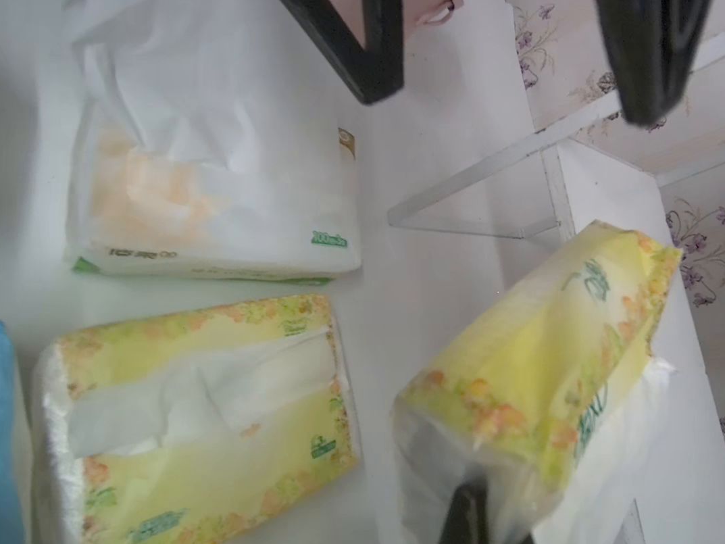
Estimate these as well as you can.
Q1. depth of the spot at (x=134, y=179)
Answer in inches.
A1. 9.4

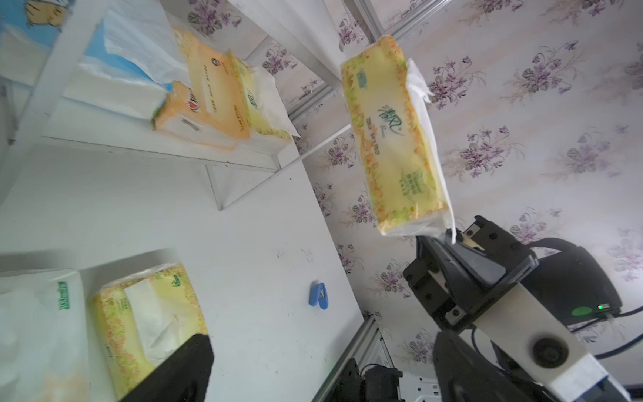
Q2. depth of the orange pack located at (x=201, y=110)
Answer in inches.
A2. 10.7

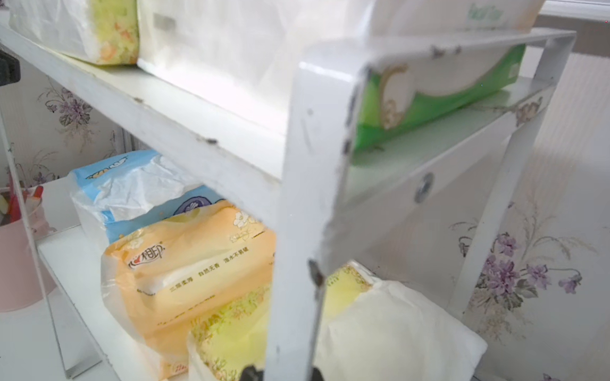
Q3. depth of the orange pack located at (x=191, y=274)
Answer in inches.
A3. 9.4

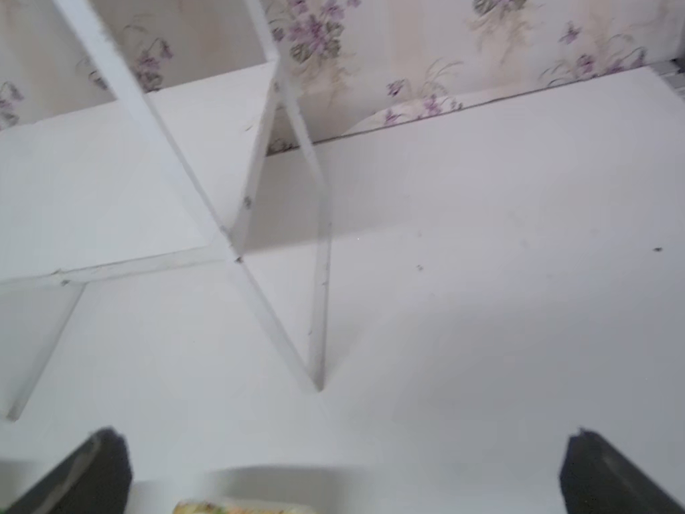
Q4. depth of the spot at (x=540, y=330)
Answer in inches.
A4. 13.8

